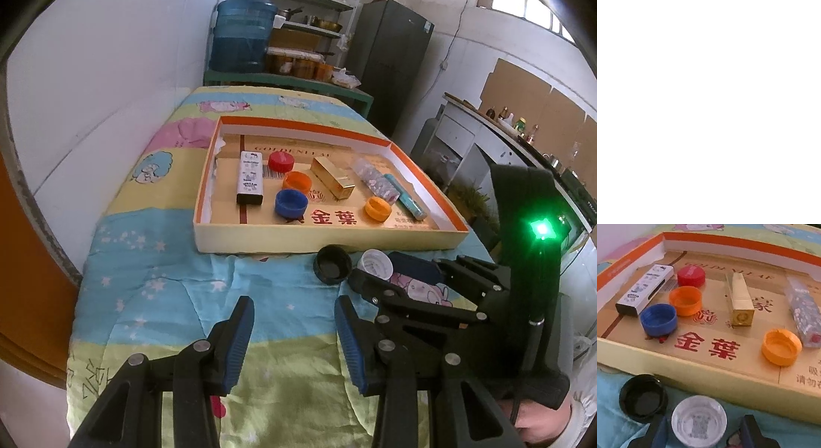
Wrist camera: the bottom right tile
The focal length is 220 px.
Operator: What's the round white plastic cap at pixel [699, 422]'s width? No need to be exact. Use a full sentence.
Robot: The true width of the round white plastic cap at pixel [699, 422] is 3 centimetres.
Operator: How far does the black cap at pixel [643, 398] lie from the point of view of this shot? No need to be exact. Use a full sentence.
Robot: Looking through the camera, the black cap at pixel [643, 398] is about 14 centimetres away.
